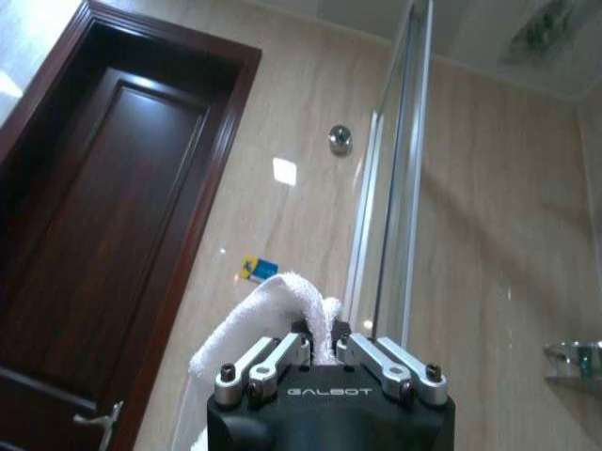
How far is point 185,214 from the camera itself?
1160 mm

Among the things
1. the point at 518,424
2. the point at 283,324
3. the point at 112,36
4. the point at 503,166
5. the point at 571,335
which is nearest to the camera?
the point at 283,324

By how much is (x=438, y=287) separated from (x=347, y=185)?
40.9 centimetres

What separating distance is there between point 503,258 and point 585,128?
633 millimetres

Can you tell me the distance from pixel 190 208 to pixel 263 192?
302 millimetres

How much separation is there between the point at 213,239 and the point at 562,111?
1.506 metres

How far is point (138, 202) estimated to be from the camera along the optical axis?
117.2 cm

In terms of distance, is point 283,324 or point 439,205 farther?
point 439,205

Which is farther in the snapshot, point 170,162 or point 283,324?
point 170,162

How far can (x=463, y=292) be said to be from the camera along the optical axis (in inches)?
40.16

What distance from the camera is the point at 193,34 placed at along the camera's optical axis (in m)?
1.308

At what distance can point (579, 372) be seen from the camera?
0.876 m

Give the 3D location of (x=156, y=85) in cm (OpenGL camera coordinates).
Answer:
(-65.4, 48.2, -135.5)

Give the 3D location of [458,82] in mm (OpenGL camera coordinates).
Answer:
(684, 489, -1339)

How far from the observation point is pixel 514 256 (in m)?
1.073

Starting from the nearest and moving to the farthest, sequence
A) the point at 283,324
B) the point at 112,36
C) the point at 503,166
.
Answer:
the point at 283,324 → the point at 503,166 → the point at 112,36

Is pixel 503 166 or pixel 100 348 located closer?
pixel 100 348

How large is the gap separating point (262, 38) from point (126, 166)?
701 millimetres

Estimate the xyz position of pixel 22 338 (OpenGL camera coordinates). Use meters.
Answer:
(-0.916, -0.266, -0.989)

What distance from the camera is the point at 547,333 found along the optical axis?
0.988m

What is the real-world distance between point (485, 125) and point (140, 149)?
4.694 ft

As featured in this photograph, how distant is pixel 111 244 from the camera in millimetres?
1110

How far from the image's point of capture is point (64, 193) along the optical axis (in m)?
1.164
